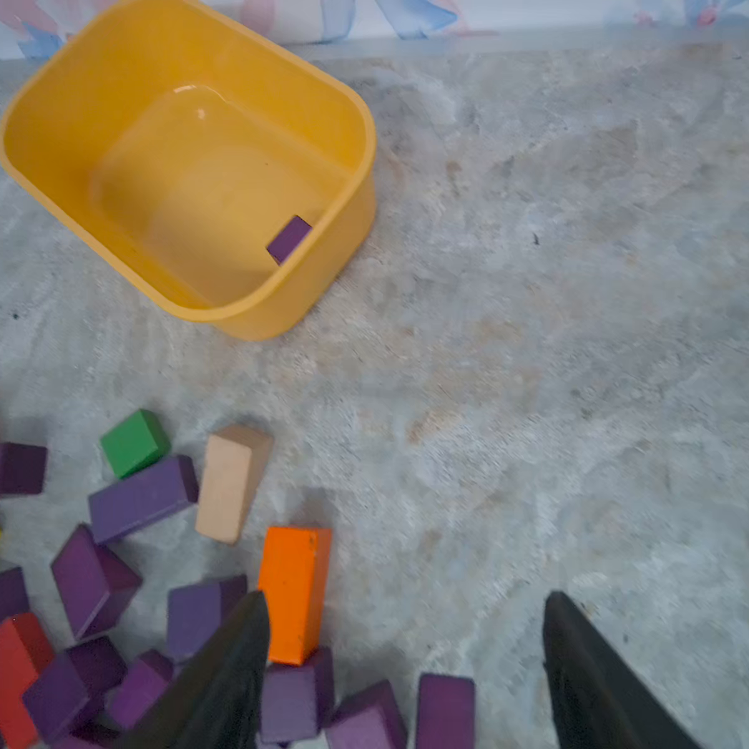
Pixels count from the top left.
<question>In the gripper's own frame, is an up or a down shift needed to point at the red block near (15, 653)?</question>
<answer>down</answer>
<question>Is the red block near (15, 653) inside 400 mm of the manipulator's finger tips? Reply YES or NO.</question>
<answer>YES</answer>
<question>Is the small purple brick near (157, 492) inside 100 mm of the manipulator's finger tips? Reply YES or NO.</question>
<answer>NO</answer>
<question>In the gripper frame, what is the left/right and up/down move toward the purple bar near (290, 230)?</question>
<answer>82 mm left, 45 mm up</answer>
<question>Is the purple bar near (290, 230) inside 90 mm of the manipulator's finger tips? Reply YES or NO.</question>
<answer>NO</answer>
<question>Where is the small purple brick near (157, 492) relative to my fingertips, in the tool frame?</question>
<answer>154 mm left, 82 mm down, 130 mm forward</answer>
